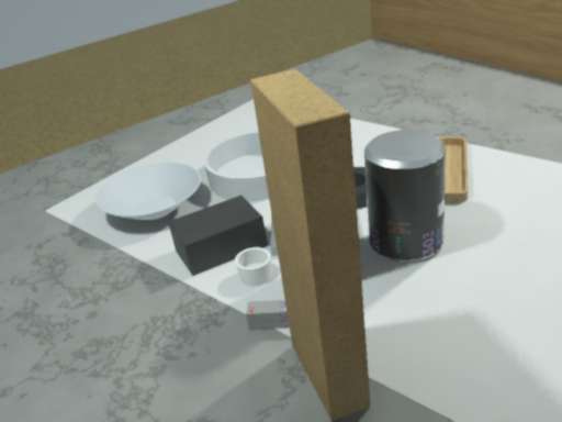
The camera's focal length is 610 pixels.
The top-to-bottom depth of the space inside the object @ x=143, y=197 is 2.8 centimeters.
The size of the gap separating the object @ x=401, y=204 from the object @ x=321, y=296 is 11.4 centimeters.
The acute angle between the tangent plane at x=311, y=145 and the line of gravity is 0°.
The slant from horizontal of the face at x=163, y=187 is 36°.
